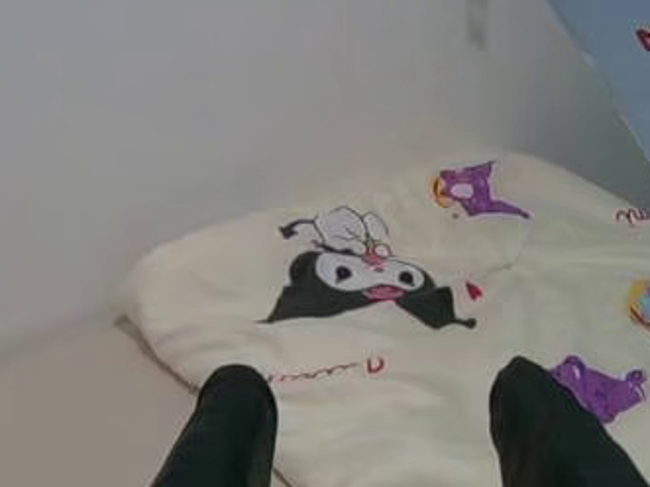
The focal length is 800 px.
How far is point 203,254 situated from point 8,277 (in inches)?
7.90

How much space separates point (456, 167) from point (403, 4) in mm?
210

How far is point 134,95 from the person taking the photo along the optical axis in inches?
33.02

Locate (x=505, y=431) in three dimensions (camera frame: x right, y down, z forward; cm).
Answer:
(2.1, 2.2, 9.3)

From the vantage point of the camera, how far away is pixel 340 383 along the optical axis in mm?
688

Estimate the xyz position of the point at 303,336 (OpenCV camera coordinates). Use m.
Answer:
(-0.020, 0.088, 0.757)

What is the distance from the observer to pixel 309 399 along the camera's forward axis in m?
0.677

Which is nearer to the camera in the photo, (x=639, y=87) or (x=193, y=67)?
(x=639, y=87)

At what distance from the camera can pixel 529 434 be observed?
8.8 centimetres

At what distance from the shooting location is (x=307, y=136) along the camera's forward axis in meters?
0.962

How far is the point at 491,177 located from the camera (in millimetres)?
1018

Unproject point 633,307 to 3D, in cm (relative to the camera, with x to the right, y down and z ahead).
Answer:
(31.1, 6.5, 81.0)

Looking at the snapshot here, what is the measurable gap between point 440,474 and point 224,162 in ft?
1.531

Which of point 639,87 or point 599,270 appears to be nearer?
point 639,87

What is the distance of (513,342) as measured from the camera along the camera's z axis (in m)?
0.756

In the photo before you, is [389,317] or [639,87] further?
[389,317]

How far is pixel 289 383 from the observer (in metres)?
0.699

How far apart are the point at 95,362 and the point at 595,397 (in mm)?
488

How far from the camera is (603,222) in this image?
38.22 inches

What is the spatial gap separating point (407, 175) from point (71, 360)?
0.460 metres

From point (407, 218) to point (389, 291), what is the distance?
5.67 inches
